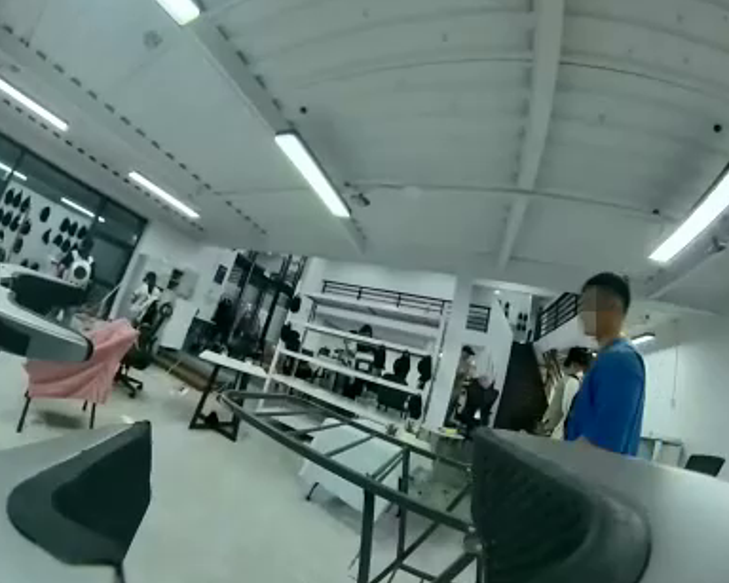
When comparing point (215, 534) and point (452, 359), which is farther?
point (452, 359)

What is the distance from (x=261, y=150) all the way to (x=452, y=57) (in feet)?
6.63

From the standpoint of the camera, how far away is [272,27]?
136.7cm

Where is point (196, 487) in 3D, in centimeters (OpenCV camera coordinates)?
(-105.3, 131.1, 145.1)

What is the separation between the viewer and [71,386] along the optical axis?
1.20 metres

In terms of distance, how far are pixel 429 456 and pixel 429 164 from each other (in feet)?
7.61

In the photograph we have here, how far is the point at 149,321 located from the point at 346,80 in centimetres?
418.7

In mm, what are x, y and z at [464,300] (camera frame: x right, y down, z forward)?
(1298, 121, 3722)

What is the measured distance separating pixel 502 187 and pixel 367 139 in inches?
50.00

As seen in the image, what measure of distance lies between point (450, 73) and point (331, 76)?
2.635 feet

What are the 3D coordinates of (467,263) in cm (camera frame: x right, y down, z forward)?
(138.9, -37.7, 382.1)

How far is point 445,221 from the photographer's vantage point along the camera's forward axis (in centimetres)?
327.3

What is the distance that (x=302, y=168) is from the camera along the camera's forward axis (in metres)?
2.23

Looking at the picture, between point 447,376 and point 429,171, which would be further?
point 447,376

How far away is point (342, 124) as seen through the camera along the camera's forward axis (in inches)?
85.59

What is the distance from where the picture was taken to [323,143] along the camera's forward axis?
7.987 ft

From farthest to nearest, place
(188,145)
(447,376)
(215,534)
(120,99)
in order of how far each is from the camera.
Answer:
1. (447,376)
2. (188,145)
3. (120,99)
4. (215,534)

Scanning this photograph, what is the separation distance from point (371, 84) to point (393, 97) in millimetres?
187

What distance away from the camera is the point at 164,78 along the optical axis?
1.75m

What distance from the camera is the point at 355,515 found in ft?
6.09

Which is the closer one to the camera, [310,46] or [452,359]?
[310,46]

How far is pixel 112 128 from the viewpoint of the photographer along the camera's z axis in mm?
2162

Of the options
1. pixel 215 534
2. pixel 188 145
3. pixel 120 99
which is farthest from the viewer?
pixel 188 145
